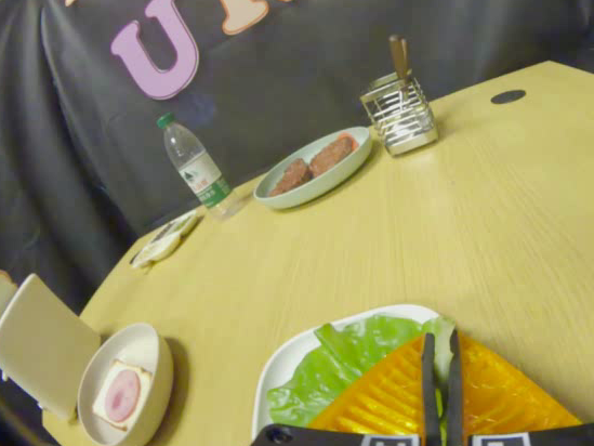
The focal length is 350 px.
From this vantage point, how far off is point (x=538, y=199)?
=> 22.7cm
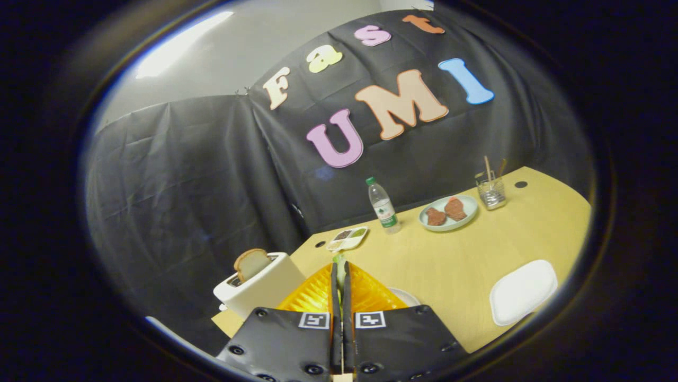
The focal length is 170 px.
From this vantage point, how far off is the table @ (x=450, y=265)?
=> 31.0cm
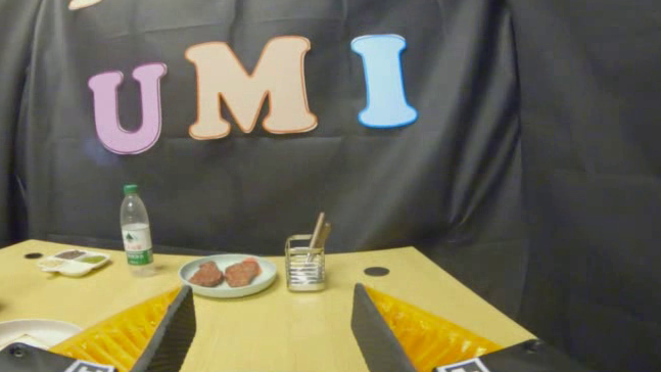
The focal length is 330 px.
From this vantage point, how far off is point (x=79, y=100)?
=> 89.2cm
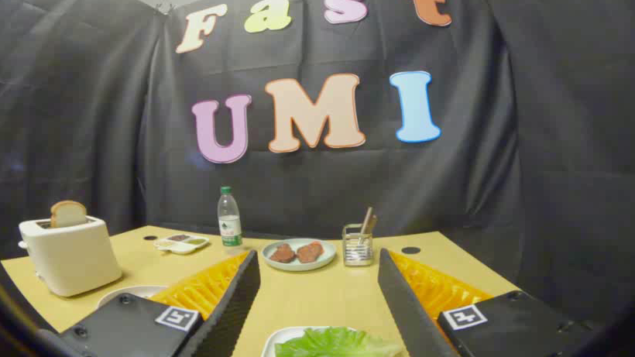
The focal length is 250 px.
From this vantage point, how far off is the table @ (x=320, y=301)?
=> 45.2cm
